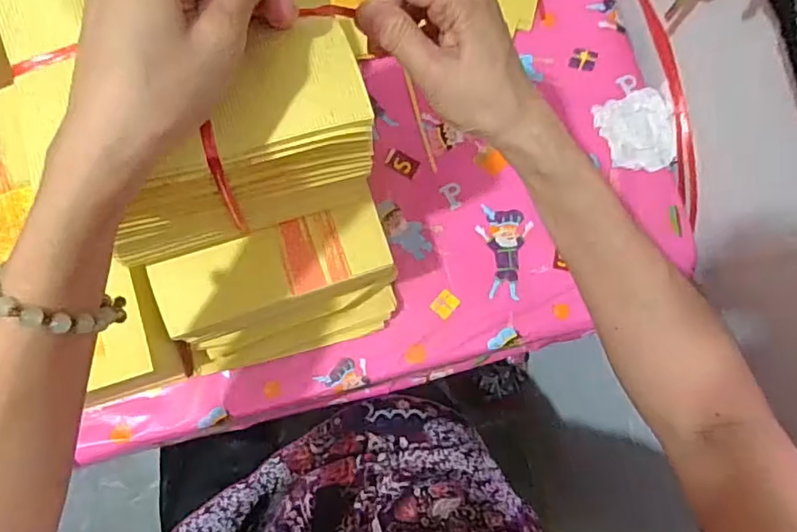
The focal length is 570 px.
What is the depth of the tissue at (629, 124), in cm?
48.2
